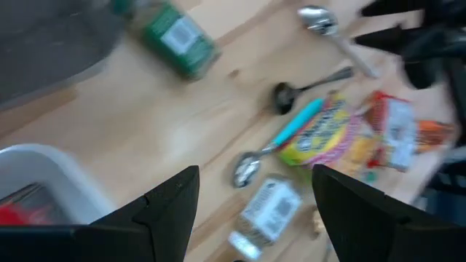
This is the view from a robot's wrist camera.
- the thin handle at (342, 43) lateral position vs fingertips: Right by 0.169 m
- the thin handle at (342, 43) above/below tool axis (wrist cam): Up by 0.063 m
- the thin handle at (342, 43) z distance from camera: 0.394 m
